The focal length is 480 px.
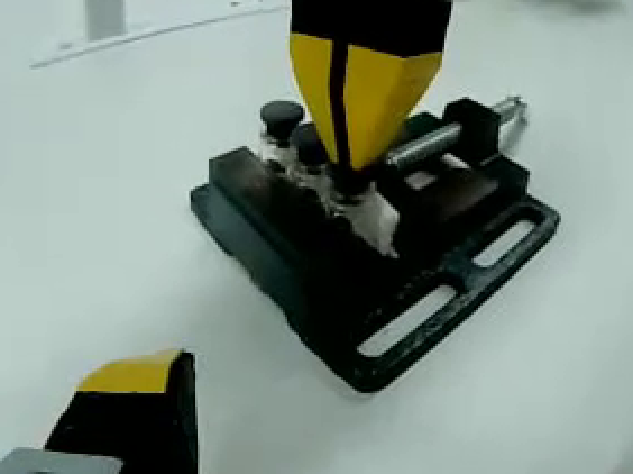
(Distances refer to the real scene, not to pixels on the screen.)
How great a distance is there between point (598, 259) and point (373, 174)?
0.144m

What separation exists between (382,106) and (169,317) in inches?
4.91

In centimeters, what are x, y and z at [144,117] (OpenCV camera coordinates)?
(-12.1, -7.6, 30.6)

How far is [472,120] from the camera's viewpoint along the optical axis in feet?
0.780

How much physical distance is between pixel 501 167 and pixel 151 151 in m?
0.206

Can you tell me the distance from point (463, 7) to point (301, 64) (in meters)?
0.498

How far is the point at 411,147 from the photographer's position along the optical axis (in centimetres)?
22.2

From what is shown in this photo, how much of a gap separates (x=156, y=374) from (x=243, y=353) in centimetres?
8.3

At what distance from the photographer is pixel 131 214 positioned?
0.238 m

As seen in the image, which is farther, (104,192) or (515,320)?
(104,192)

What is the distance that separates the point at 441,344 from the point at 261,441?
0.270 ft

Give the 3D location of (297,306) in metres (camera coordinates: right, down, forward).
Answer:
(-0.008, 0.026, 0.180)

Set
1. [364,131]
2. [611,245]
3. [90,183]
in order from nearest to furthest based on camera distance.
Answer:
[364,131] < [611,245] < [90,183]

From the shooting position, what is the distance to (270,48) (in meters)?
0.401

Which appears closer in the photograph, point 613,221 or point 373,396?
point 373,396

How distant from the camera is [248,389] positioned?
173 mm

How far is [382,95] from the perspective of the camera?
0.447 feet

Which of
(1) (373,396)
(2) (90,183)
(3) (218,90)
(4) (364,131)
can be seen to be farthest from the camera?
(3) (218,90)

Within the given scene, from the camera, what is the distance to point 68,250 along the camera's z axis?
21.6 cm

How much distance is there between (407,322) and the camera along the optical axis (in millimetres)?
195

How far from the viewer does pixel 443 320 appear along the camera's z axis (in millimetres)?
190

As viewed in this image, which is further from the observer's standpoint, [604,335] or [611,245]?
[611,245]

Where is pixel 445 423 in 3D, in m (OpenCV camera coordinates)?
(0.044, 0.070, 0.163)
